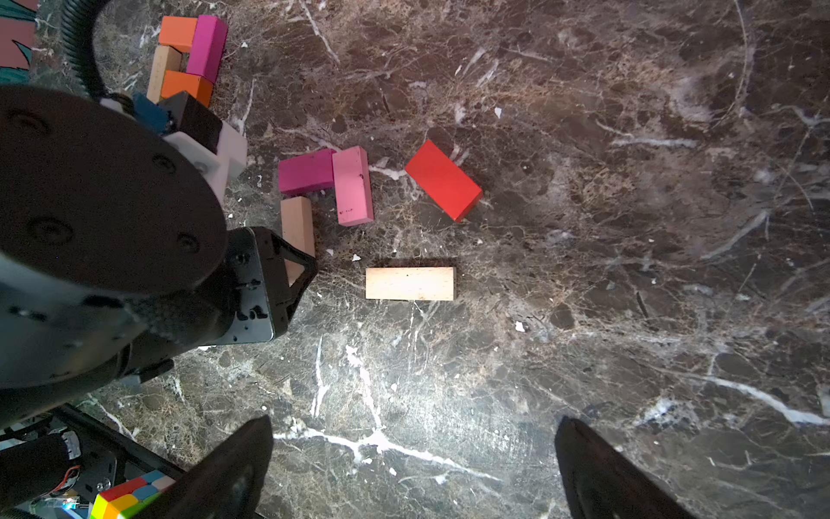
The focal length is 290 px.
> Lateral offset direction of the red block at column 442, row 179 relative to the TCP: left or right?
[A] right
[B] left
A
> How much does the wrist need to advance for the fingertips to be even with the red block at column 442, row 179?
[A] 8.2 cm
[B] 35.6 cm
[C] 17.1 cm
C
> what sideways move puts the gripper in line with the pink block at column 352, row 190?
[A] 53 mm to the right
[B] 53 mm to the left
B
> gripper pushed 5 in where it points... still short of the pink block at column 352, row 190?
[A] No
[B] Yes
B
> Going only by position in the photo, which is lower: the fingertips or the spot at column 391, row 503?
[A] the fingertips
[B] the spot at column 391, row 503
B
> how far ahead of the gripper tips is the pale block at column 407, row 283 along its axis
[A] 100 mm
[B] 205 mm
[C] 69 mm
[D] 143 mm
D
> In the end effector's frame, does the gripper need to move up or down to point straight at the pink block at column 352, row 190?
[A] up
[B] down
A
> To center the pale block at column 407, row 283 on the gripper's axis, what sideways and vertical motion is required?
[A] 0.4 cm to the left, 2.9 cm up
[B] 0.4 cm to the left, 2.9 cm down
B
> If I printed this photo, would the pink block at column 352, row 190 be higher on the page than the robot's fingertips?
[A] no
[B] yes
B
